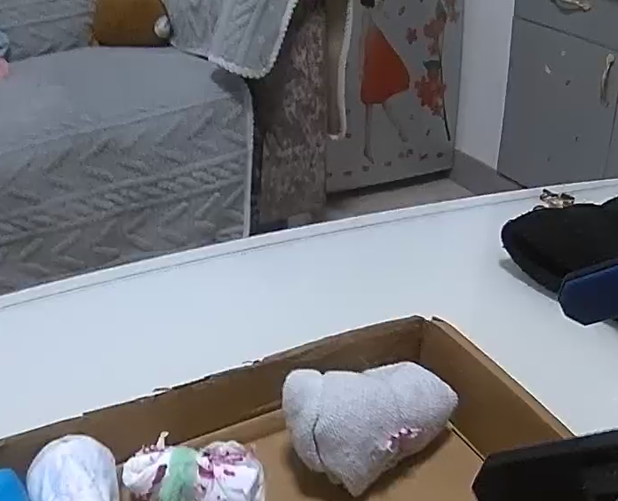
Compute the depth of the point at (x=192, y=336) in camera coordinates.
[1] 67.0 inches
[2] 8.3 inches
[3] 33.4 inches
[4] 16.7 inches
4
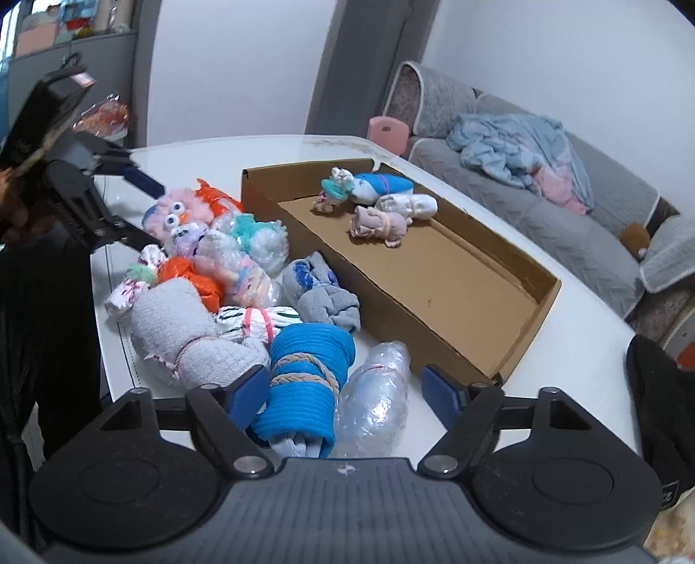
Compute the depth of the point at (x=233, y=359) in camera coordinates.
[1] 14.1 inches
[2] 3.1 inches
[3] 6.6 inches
3
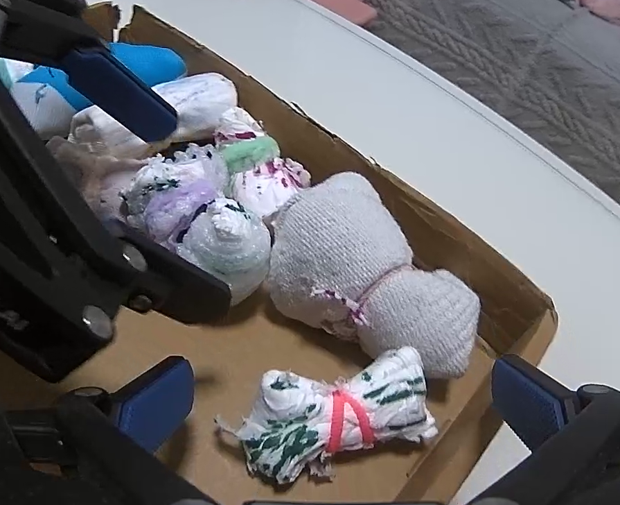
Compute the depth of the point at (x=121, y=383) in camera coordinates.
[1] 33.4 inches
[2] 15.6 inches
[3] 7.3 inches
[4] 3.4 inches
3
